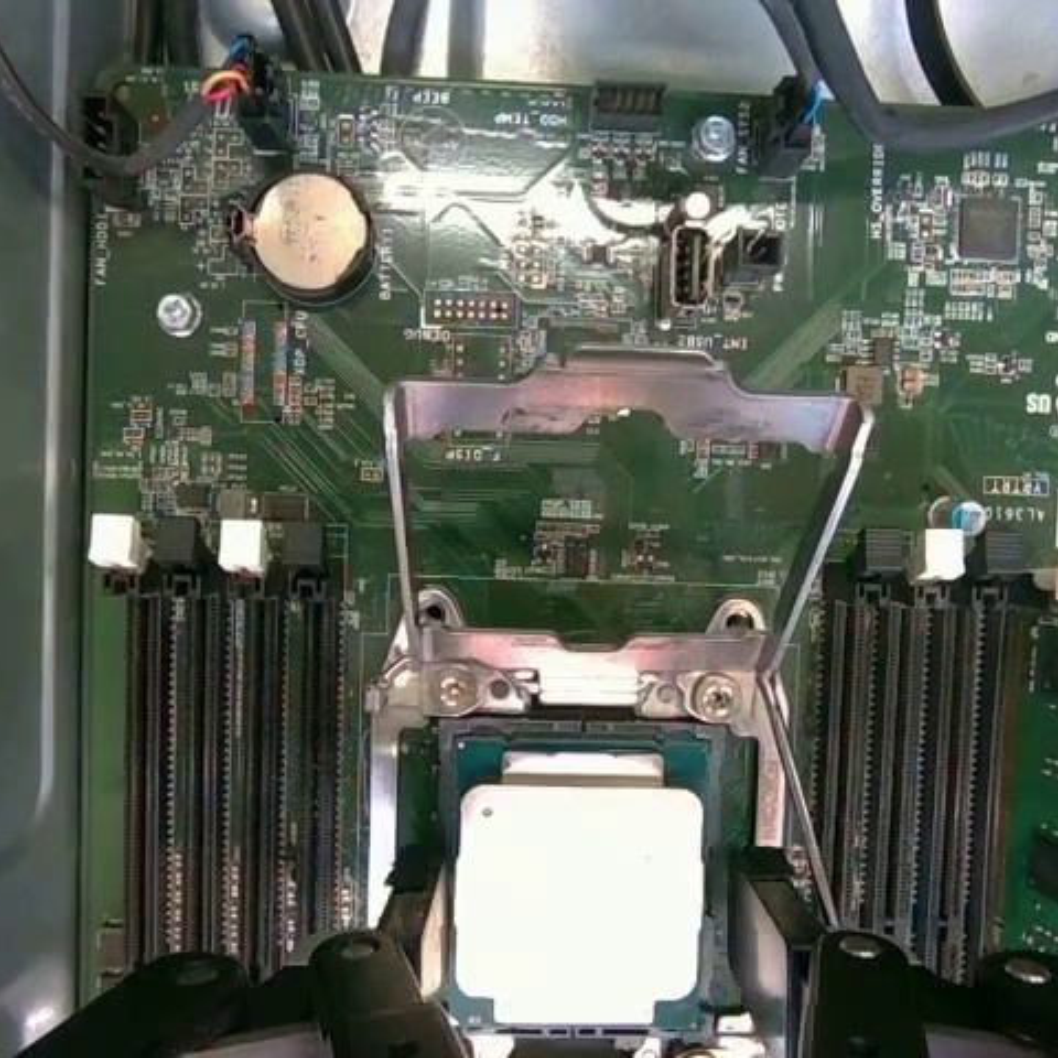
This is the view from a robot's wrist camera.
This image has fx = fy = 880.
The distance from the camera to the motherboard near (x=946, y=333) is 6 in.
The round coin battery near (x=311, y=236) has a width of 1 in.
